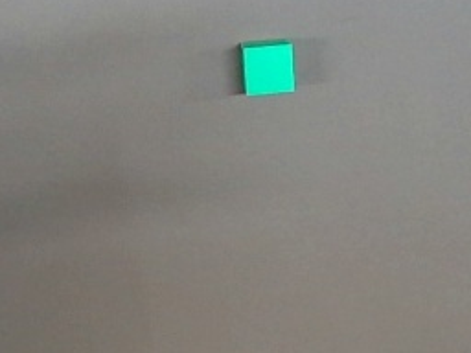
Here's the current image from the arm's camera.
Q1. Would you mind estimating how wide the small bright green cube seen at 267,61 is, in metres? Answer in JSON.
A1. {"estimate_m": 0.036}

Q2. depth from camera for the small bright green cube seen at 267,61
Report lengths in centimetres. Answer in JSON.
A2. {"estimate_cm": 51.5}

